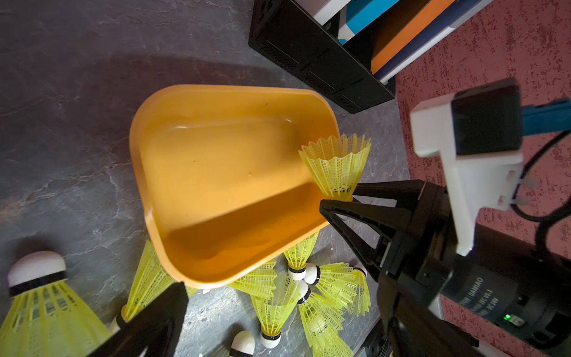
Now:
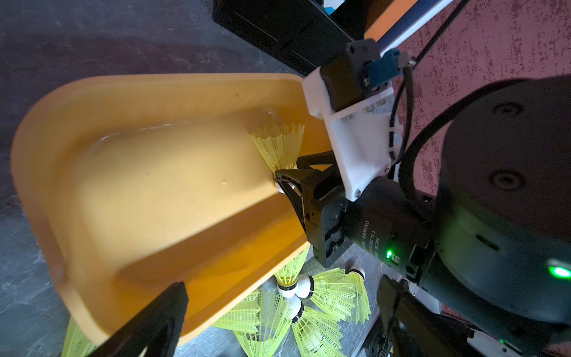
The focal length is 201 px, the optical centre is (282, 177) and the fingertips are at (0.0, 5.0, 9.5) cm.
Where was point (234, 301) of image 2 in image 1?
[255, 264]
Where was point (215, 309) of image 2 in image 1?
[240, 269]
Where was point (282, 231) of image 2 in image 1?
[295, 220]
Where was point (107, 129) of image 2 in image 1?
[173, 123]
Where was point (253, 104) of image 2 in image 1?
[277, 112]
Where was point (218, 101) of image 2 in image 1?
[251, 108]
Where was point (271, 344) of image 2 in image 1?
[283, 310]
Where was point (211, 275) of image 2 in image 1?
[237, 247]
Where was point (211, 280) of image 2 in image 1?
[237, 250]
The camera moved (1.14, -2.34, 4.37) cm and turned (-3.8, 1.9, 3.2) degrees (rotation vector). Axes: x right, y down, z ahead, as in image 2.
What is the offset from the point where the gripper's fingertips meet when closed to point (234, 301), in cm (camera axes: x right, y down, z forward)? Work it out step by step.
In image 1: (255, 264)
Lens distortion: small
Without the rotation = (255, 264) rotated by (3.8, -1.9, -3.2) degrees = (253, 250)
Parallax in y = 250 − 301 = -51 px
Pixels from centre = 250 − 177 = 73 px
Depth = (focal length × move down − pixels from centre × move ahead) / parallax = (201 × (-2.34) − 73 × 4.37) / (-51) = (-470.34 − 319.01) / (-51) = -789.35 / (-51) = 15.5 cm
Right of the camera ≈ -3.8 cm
Down from the camera ≈ 9.0 cm
From the fingertips = (right, down, depth) − fingertips = (-3.8, 9.0, 15.5) − (0.0, 5.0, 9.5) = (-3.8, 4.0, 6.0) cm
Between the fingers? no
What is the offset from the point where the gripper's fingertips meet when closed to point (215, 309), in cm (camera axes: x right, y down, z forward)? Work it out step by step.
In image 1: (240, 269)
Lens distortion: small
Without the rotation = (240, 269) rotated by (3.8, -1.9, -3.2) degrees = (239, 256)
Parallax in y = 256 − 309 = -53 px
Pixels from centre = 256 − 177 = 79 px
Depth = (focal length × move down − pixels from centre × move ahead) / parallax = (201 × (-2.34) − 79 × 4.37) / (-53) = (-470.34 − 345.23) / (-53) = -815.57 / (-53) = 15.4 cm
Right of the camera ≈ -5.2 cm
Down from the camera ≈ 9.5 cm
From the fingertips = (right, down, depth) − fingertips = (-5.2, 9.5, 15.4) − (0.0, 5.0, 9.5) = (-5.2, 4.5, 5.9) cm
Between the fingers? no
